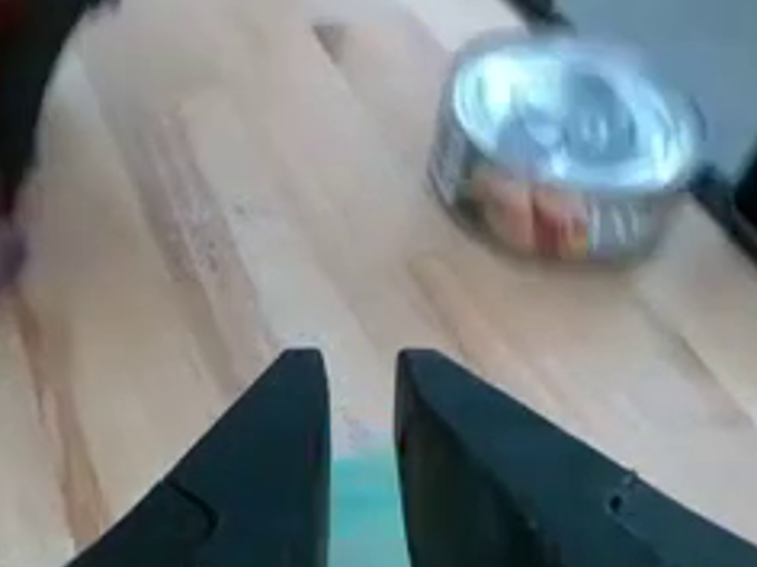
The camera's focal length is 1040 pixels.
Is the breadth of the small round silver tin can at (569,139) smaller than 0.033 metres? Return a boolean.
false
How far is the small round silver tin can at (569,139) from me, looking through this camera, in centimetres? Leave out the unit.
33.2
